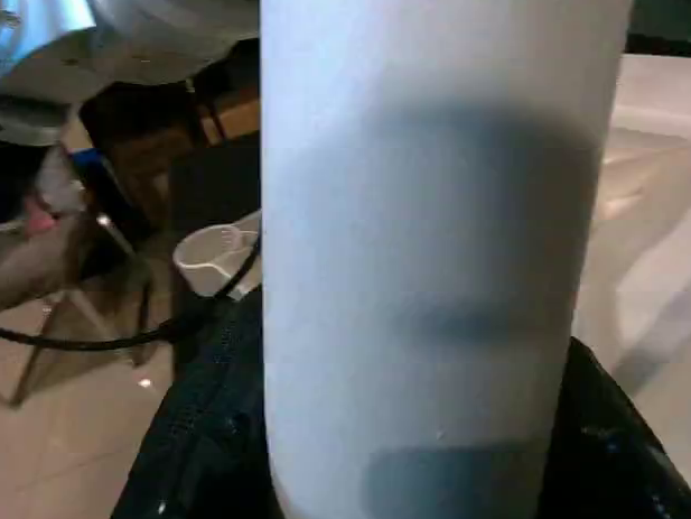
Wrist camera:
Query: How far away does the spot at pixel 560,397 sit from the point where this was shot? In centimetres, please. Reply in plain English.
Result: The depth of the spot at pixel 560,397 is 6.9 cm.
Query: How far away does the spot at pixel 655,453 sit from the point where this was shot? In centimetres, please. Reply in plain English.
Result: The depth of the spot at pixel 655,453 is 6.0 cm.
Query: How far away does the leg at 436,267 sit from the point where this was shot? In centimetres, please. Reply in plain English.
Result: The depth of the leg at 436,267 is 5.3 cm.
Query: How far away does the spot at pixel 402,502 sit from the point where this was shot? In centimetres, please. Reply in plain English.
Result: The depth of the spot at pixel 402,502 is 6.0 cm.
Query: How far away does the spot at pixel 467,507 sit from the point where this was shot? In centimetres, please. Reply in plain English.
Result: The depth of the spot at pixel 467,507 is 6.2 cm.
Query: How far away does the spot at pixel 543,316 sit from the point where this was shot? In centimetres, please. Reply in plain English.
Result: The depth of the spot at pixel 543,316 is 5.9 cm.
